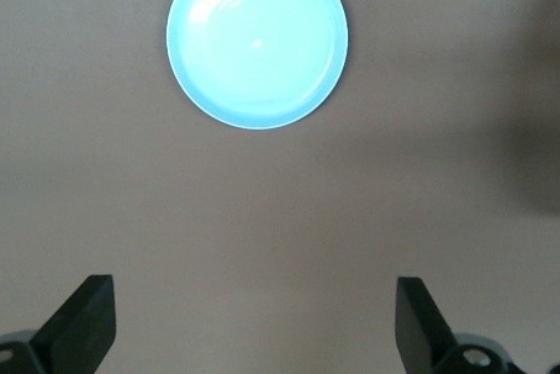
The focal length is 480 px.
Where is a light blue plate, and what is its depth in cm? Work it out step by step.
Position in the image: (258, 24)
Edges: (167, 37), (347, 37)
Span in the image = 347 - 167 = 180 px
Real span ≈ 18.5 cm
Distance = focal length * real span / span in the image = 480 * 18.5 / 180 = 49.3 cm
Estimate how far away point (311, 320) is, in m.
0.572
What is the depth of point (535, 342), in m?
0.568
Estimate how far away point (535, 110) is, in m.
0.509
